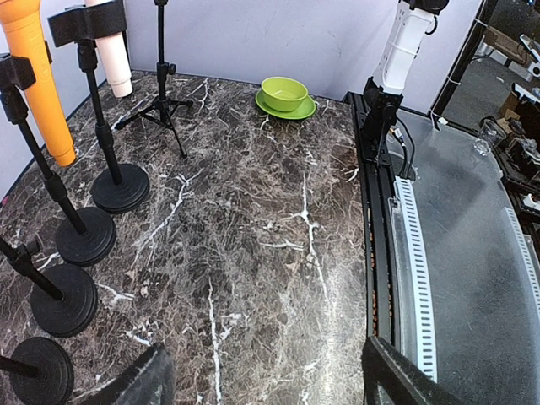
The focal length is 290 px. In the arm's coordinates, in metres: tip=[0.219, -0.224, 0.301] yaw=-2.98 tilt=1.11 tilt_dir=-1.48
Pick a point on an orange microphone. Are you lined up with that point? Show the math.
Orange microphone: at (45, 113)
Where the gripper would land if lowered straight down: (238, 389)
Gap right in the image ≈ -0.212 m
Gap up in the image ≈ 0.192 m
Image right, in the arm's axes = (cos(yaw), sin(yaw)) = (cos(-2.98), sin(-2.98)) = (-0.987, -0.161)
Image up, in the arm's axes = (-sin(yaw), cos(yaw)) = (0.161, -0.987)
Move = gap right * image right + gap up * image up = -0.212 * (-0.987, -0.161) + 0.192 * (0.161, -0.987) = (0.240, -0.155) m
New position = tip + move = (0.219, -0.224) + (0.240, -0.155) = (0.459, -0.379) m
Distance to move = sqrt(0.240^2 + (-0.155)^2) = 0.286 m
Lined up (within 0.02 m)? 0.286 >= 0.02, so no
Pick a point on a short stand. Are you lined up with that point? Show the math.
Short stand: at (42, 379)
Where the gripper would land if lowered straight down: (238, 389)
Gap right in the image ≈ -0.264 m
Gap up in the image ≈ -0.034 m (measured in the arm's xy plane; from this camera angle, the point appears above the landing spot)
Image right, in the arm's axes = (cos(yaw), sin(yaw)) = (cos(-2.98), sin(-2.98)) = (-0.987, -0.161)
Image up, in the arm's axes = (-sin(yaw), cos(yaw)) = (0.161, -0.987)
Move = gap right * image right + gap up * image up = -0.264 * (-0.987, -0.161) + (-0.034) * (0.161, -0.987) = (0.255, 0.076) m
New position = tip + move = (0.219, -0.224) + (0.255, 0.076) = (0.474, -0.148) m
Distance to move = sqrt(0.255^2 + 0.076^2) = 0.266 m
Lined up (within 0.02 m)? 0.266 >= 0.02, so no
